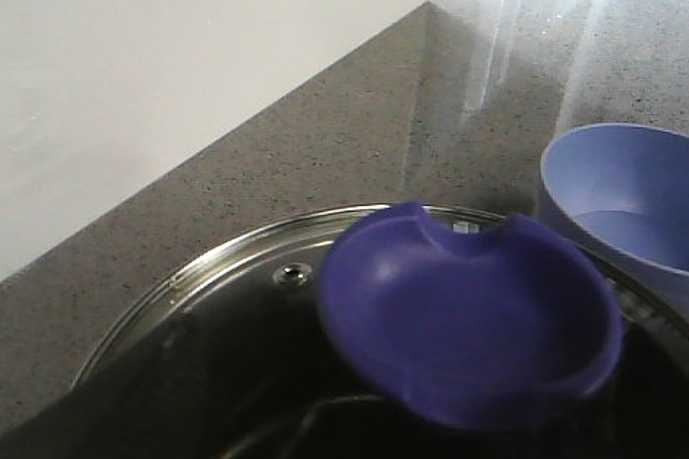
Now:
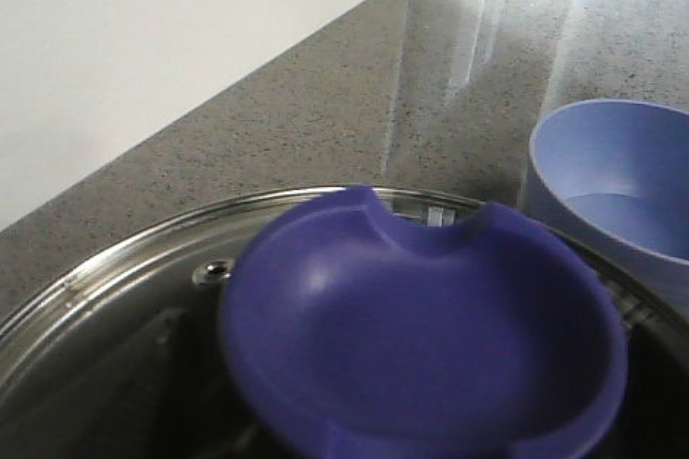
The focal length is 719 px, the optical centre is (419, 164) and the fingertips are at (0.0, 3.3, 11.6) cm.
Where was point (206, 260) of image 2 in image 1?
[282, 264]
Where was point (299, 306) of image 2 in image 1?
[371, 292]
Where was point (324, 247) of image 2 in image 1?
[386, 249]
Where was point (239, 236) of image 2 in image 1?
[306, 245]
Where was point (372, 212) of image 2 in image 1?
[422, 222]
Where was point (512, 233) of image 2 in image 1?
[532, 237]
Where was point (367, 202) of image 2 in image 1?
[418, 214]
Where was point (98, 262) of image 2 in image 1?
[194, 267]
